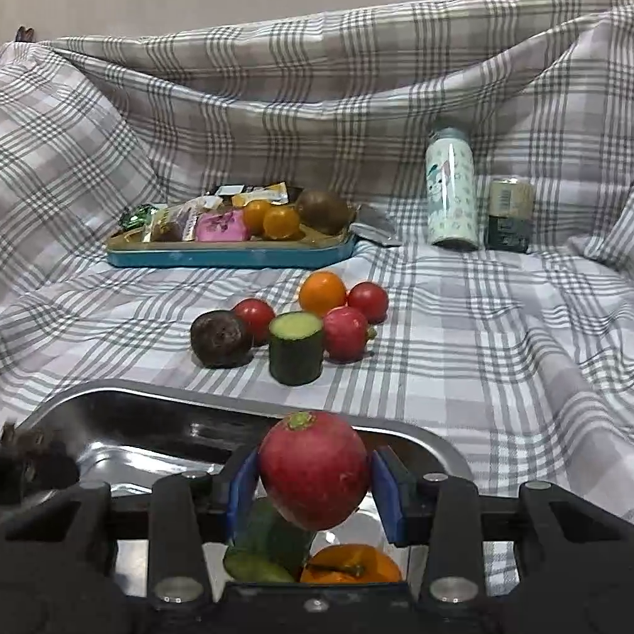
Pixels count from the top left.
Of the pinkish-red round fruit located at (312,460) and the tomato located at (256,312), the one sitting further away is the tomato.
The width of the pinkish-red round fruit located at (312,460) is 3.3 cm.
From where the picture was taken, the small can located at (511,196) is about 52.9 cm away.
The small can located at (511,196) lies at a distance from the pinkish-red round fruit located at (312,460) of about 51.3 cm.
